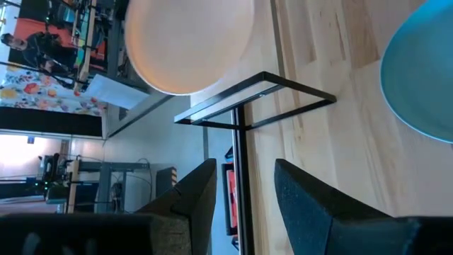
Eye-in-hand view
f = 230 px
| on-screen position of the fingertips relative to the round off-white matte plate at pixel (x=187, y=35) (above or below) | below |
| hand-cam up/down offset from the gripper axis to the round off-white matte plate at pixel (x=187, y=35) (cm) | 7.0 up |
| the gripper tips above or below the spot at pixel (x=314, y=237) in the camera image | above |
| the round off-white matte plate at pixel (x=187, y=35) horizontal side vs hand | left |
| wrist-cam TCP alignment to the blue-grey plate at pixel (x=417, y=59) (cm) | 23.0 to the right; 4.0 up |
